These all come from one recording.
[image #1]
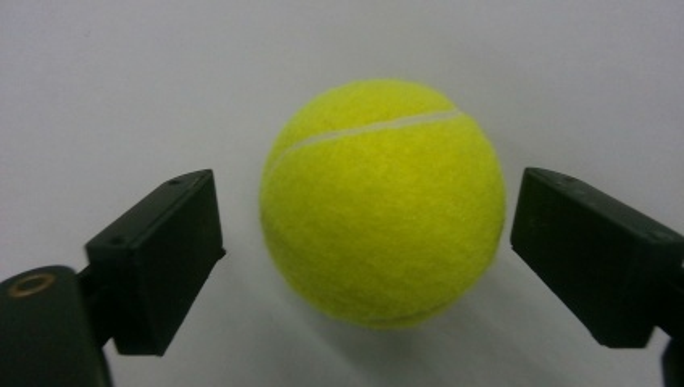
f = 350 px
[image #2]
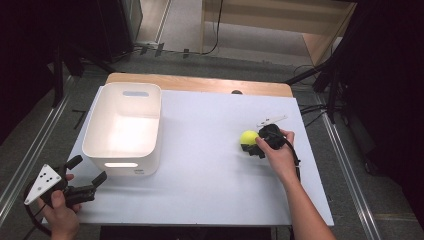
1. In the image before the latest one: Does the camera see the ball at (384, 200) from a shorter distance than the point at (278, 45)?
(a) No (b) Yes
b
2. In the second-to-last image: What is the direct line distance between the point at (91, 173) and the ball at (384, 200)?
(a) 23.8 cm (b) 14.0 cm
b
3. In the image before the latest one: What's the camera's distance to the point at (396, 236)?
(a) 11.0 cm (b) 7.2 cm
b
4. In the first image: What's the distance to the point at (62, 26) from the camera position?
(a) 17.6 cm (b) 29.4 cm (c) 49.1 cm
a
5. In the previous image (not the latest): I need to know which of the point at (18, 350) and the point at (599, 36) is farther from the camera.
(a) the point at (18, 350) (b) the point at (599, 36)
b
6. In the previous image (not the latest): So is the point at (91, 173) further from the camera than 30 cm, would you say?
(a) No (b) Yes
a
